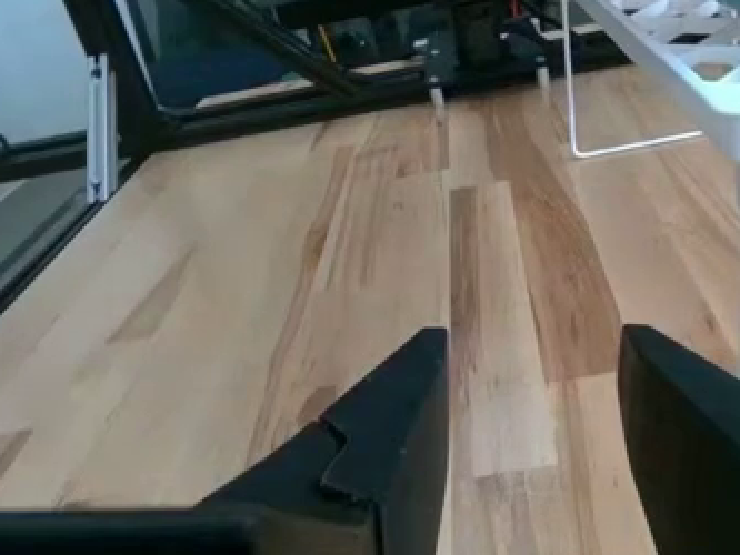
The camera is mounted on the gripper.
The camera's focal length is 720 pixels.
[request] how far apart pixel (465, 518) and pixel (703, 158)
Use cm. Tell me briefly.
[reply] I get 32.9 cm.
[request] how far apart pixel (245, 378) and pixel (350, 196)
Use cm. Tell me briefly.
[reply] I get 21.6 cm.
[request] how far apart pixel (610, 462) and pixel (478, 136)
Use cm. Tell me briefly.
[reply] I get 38.5 cm.
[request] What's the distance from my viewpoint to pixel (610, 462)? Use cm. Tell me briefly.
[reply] It's 28.3 cm away.
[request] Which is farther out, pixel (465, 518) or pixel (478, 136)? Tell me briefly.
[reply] Pixel (478, 136) is further away.
